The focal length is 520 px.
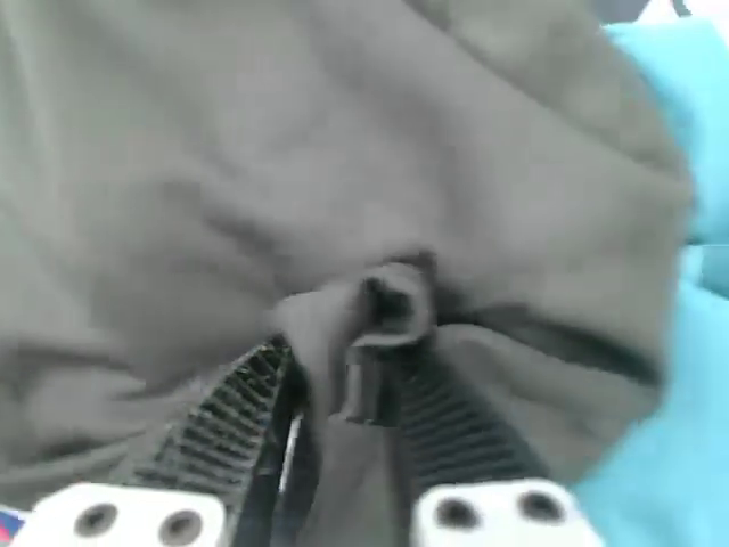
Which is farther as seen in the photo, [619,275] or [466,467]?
[619,275]

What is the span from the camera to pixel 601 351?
0.122 m

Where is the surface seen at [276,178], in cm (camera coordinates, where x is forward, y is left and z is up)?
(12.7, 2.0, 2.2)

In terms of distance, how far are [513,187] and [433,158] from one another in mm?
20

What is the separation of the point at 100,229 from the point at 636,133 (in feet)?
0.428

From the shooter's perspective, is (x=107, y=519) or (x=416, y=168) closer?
(x=107, y=519)

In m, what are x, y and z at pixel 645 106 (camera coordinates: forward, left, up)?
(0.123, -0.068, 0.038)

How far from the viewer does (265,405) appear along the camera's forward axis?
0.326 ft

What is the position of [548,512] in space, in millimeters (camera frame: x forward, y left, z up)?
(75, -28, -36)

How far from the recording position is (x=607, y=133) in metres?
0.123

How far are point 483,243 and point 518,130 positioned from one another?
0.091 feet

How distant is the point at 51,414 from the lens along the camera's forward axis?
0.131m

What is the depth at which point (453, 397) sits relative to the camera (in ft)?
0.331

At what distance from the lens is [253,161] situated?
127mm

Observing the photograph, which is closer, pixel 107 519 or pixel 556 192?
pixel 107 519

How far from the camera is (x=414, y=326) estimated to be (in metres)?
0.120

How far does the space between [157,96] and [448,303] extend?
0.088 m

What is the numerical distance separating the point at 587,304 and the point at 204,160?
0.097 meters

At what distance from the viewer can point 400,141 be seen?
12.7 centimetres

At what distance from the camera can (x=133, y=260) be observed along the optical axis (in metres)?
0.127

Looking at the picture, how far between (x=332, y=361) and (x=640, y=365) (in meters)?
0.071
